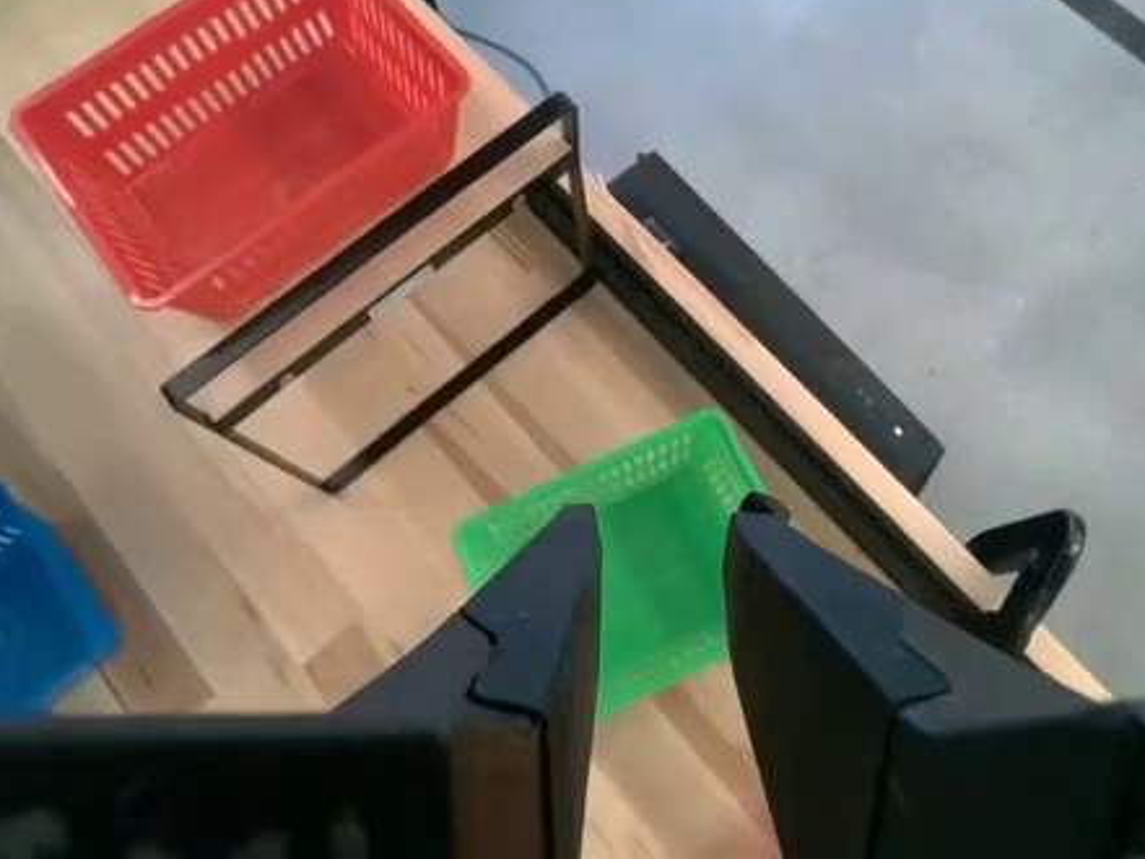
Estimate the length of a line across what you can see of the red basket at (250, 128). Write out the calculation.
Actual size ≈ 15.5 cm
Opposite edges: (88, 237), (416, 18)
Size in the image = √((416 - 88)² + (237 - 18)²) = 394 px
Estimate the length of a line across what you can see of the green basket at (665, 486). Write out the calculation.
Actual size ≈ 12.1 cm
Opposite edges: (582, 467), (687, 676)
Size in the image = √((687 - 582)² + (676 - 467)²) = 234 px
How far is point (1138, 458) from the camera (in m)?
1.347
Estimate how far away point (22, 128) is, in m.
0.331
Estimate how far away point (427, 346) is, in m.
0.522
